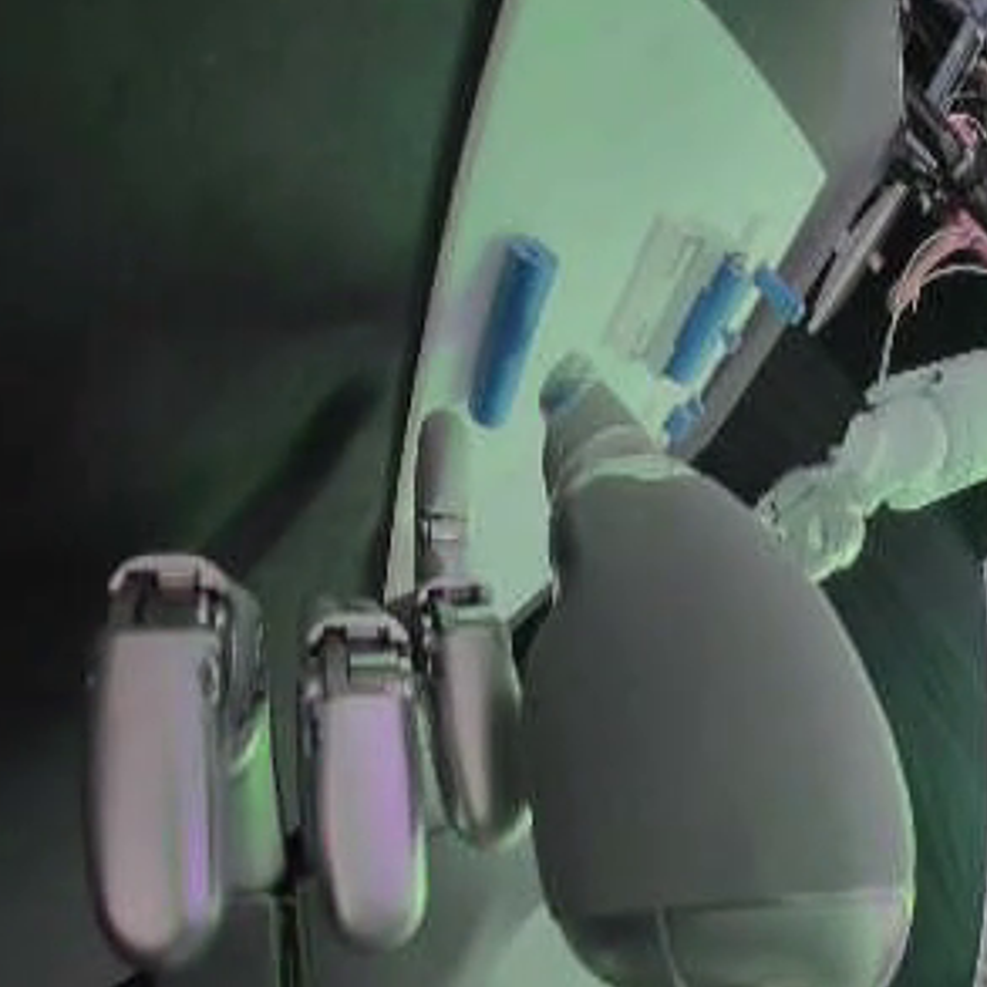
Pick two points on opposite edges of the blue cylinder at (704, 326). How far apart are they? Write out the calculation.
Physical span ~ 6.3 cm
Edges: (674, 380), (744, 257)
Span in the image = sqrt((744 - 674)**2 + (380 - 257)**2) = 142 px
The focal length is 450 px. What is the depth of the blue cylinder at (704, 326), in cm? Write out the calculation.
Distance from the camera = focal length * physical span / span in the image = 450 * 6.3 / 142 = 20.0 cm
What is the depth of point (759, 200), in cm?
21.8
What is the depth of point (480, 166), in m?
0.093
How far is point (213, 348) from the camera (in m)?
0.071
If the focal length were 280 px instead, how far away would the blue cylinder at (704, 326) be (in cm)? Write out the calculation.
Distance from the camera = focal length * physical span / span in the image = 280 * 6.3 / 142 = 12.4 cm
